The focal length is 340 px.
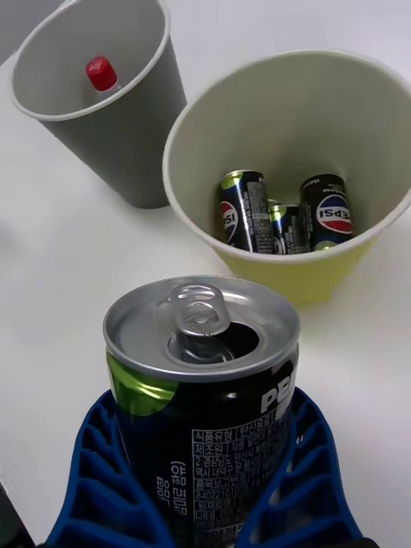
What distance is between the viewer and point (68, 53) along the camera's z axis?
428 millimetres

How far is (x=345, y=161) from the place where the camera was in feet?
1.202

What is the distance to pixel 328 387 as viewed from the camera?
397mm

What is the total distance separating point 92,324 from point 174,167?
0.296 m

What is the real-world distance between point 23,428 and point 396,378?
19.35 inches

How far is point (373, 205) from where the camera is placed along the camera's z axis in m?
0.345

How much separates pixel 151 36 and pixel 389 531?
0.617 m

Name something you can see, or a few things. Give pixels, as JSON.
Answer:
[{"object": "can", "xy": [206, 378]}, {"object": "green bin", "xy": [290, 275]}]

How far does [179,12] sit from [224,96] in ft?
1.831

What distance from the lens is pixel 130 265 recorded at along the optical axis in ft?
1.734

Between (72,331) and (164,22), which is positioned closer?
(164,22)

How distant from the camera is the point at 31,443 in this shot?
1.502 ft

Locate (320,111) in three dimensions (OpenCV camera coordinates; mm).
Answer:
(120, -167, 337)

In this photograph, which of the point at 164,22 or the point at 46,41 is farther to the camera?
the point at 46,41

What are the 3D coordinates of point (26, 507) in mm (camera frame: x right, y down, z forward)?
(-224, 295, 425)

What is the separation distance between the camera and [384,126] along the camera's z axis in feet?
0.953

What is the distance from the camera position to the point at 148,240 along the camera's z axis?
537mm

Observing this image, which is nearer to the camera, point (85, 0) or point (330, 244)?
point (330, 244)
